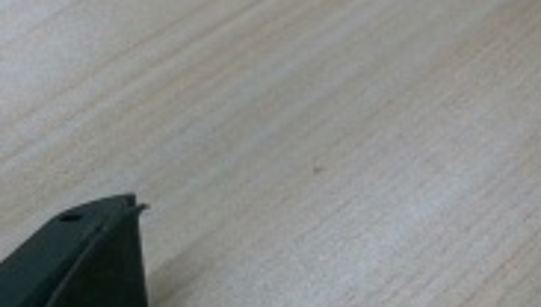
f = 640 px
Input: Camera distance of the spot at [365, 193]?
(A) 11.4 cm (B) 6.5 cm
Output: (A) 11.4 cm
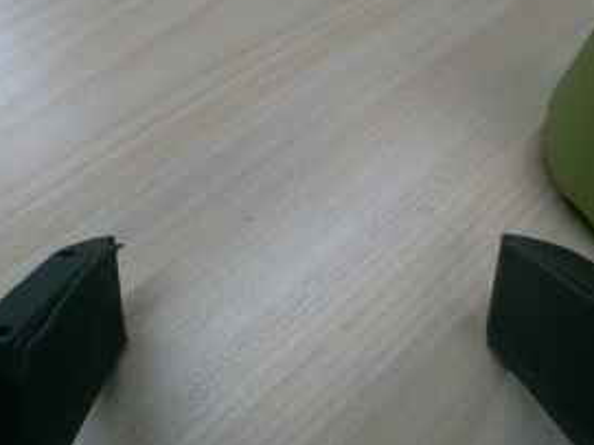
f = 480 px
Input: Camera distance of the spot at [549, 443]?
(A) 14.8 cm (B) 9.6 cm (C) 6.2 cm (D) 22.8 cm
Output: (B) 9.6 cm
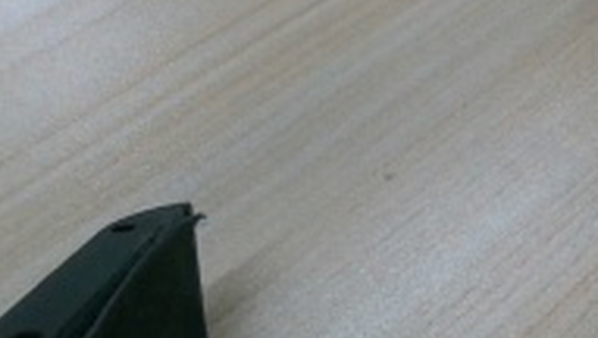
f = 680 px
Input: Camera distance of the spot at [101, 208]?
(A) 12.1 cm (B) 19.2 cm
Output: (A) 12.1 cm
